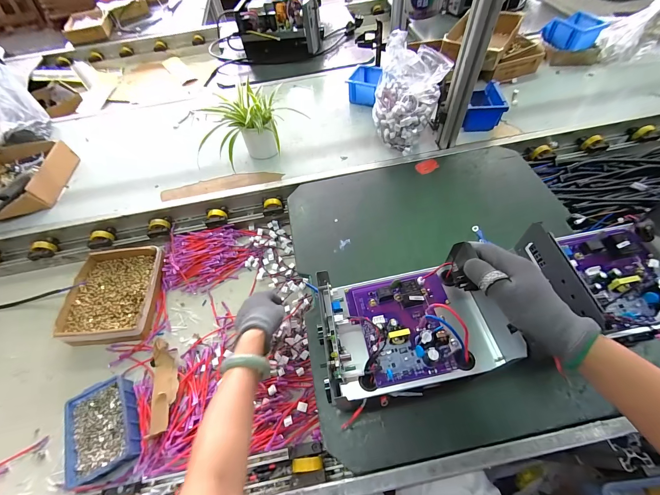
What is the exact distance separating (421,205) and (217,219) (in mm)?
506

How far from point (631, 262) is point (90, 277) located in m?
1.022

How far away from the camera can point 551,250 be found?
0.360 m

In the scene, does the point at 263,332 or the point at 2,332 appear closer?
the point at 263,332

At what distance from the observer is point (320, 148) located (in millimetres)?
810

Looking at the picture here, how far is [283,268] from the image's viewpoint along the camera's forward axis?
2.270ft

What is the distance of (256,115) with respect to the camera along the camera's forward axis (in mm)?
697

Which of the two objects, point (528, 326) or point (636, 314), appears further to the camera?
point (636, 314)

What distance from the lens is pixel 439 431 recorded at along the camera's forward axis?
0.423 metres

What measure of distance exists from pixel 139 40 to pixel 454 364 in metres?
1.796

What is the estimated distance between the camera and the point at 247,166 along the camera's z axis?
0.801 metres

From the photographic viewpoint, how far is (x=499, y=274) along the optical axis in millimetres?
313

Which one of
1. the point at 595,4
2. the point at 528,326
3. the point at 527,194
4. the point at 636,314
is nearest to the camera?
the point at 528,326

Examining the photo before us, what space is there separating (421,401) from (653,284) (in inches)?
12.93

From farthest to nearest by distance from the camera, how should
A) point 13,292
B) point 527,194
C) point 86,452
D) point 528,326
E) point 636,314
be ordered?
point 13,292 → point 527,194 → point 86,452 → point 636,314 → point 528,326

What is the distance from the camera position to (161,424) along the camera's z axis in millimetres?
519

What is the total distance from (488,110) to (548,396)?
26.00 inches

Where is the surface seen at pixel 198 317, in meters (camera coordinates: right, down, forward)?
(-0.299, 0.159, 0.656)

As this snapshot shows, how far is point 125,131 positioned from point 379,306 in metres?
1.025

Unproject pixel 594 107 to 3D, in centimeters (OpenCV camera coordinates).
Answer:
(86.4, -45.8, 94.2)

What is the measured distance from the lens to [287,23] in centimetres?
104.6

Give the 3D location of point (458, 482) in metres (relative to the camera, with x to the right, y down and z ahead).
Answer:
(0.224, 0.409, 0.504)
